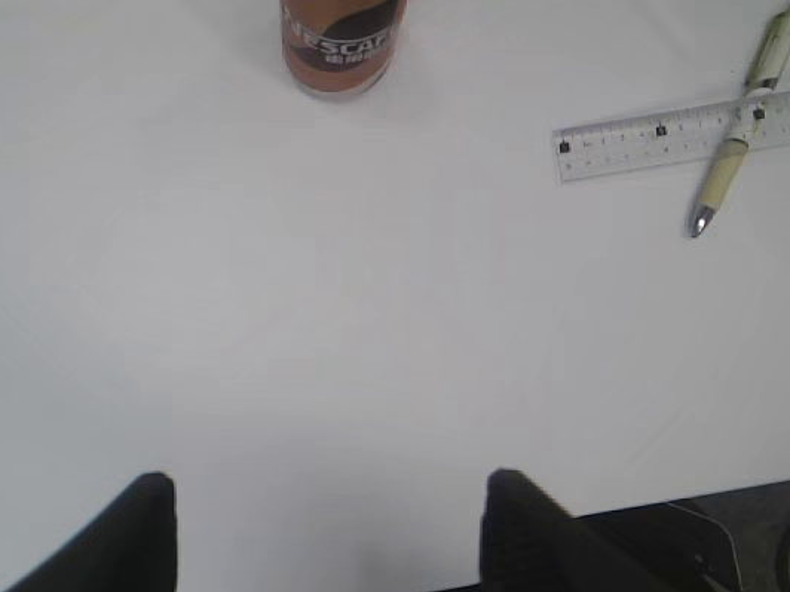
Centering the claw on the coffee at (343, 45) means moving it 0.8 cm right and 7.5 cm up.
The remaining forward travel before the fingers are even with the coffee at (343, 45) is 24.8 cm.
